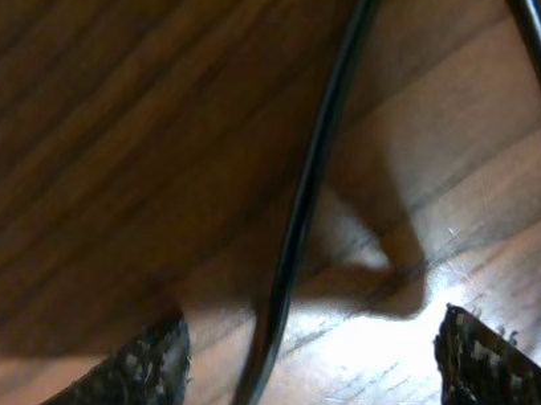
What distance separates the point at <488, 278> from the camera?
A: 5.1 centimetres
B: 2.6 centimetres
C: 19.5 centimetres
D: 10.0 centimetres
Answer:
D
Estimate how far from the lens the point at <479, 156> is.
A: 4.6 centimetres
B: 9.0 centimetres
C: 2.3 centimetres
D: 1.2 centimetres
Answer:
B
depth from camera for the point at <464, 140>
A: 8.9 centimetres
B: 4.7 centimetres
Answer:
A
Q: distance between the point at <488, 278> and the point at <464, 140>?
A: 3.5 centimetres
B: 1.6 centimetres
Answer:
A
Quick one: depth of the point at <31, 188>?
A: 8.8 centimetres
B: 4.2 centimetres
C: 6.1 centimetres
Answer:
A
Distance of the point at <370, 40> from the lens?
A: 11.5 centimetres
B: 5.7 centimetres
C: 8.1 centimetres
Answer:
C
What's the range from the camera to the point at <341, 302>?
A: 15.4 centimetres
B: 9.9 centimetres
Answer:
B
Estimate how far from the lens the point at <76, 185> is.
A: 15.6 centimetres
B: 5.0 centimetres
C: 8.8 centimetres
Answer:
C
